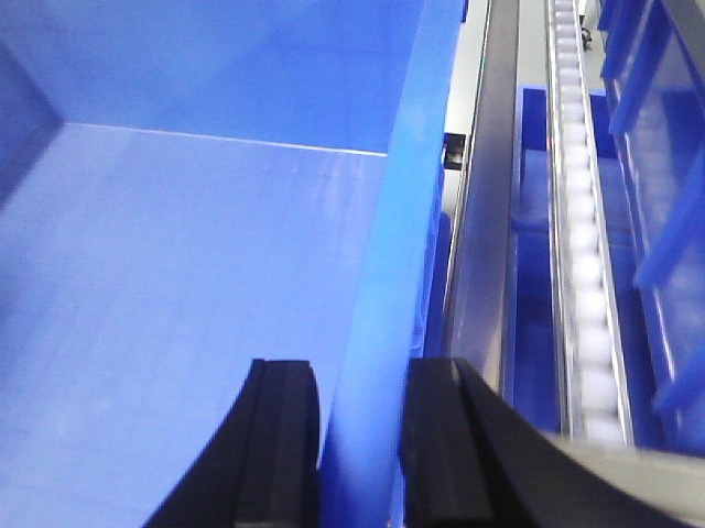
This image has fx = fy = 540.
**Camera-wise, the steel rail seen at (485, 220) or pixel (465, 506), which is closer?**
pixel (465, 506)

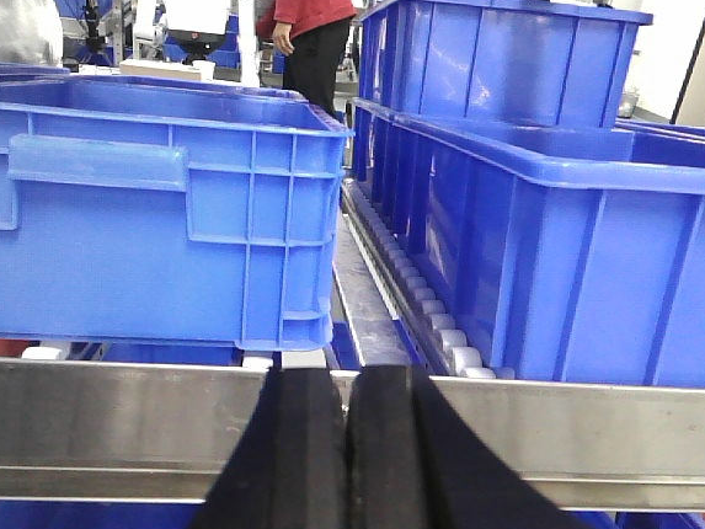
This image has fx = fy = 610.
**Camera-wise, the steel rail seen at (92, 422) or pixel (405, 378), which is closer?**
pixel (405, 378)

